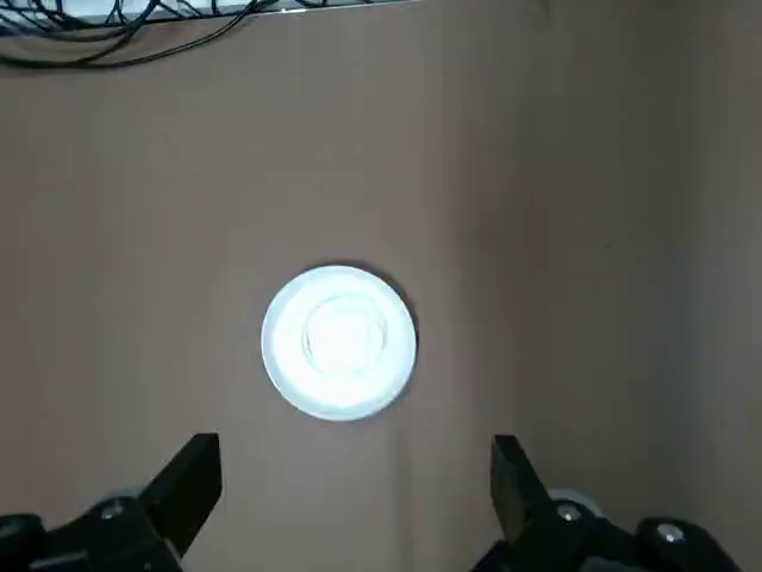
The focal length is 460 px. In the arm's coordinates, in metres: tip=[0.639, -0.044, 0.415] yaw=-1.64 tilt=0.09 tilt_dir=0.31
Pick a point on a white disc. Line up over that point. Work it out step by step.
White disc: pixel (337, 327)
Where the gripper would land: (392, 319)
Offset right in the image ≈ -0.067 m
Offset up in the image ≈ -0.010 m
Image right, in the arm's axes = (cos(yaw), sin(yaw)) = (cos(-1.64), sin(-1.64)) = (-0.069, -0.998)
Image up, in the arm's axes = (-sin(yaw), cos(yaw)) = (0.998, -0.069)
Move = offset right × image right + offset up × image up = -0.067 × (-0.069, -0.998) + (-0.010) × (0.998, -0.069) = (-0.005, 0.068) m
Target = tip + move = (0.639, -0.044) + (-0.005, 0.068) = (0.634, 0.024) m
Length of the move = √((-0.005)² + 0.068²) = 0.068 m
Lined up before the move (within 0.02 m)? 0.068 ≥ 0.02, so no
